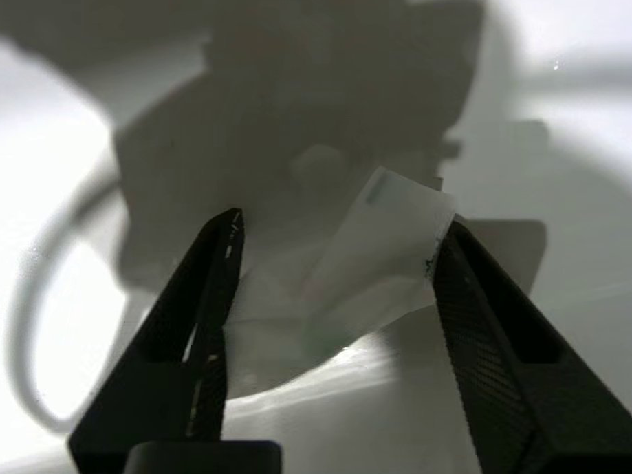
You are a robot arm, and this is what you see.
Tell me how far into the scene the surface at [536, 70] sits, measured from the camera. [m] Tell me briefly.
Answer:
The depth of the surface at [536, 70] is 0.110 metres.
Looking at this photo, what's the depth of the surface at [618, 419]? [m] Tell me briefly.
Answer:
The range from the camera to the surface at [618, 419] is 0.065 metres.
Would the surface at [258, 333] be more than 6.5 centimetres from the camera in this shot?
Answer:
yes
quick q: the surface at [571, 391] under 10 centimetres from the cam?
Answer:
yes
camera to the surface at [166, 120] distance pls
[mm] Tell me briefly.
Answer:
From the viewpoint of this photo, the surface at [166, 120] is 113 millimetres away.
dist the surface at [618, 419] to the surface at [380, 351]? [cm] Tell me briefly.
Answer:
Measured point to point, the surface at [618, 419] and the surface at [380, 351] are 9.0 centimetres apart.
